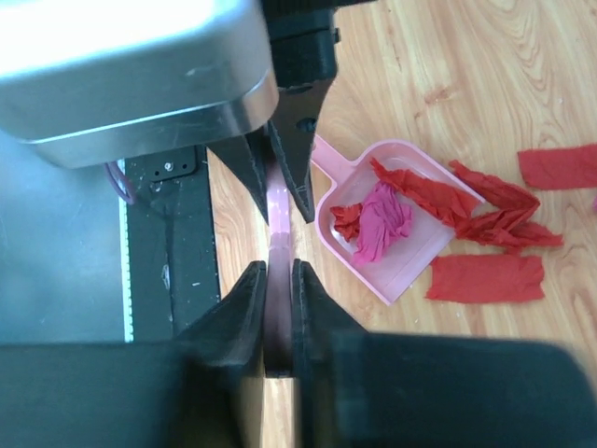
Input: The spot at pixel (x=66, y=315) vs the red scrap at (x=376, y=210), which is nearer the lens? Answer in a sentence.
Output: Between the spot at pixel (x=66, y=315) and the red scrap at (x=376, y=210), the lens is nearest to the red scrap at (x=376, y=210).
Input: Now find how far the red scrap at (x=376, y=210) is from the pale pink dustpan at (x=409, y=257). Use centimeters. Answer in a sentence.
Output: The distance from the pale pink dustpan at (x=409, y=257) to the red scrap at (x=376, y=210) is 6.0 cm.
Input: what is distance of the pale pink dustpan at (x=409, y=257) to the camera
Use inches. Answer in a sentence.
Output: Measured from the camera, the pale pink dustpan at (x=409, y=257) is 16.8 in away.
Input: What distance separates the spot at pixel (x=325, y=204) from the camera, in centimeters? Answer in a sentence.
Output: Looking through the camera, the spot at pixel (x=325, y=204) is about 43.1 cm away.
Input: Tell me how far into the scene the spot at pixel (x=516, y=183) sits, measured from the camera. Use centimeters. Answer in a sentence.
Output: From where the picture was taken, the spot at pixel (x=516, y=183) is about 41.6 cm away.
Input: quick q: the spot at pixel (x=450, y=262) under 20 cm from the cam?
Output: no
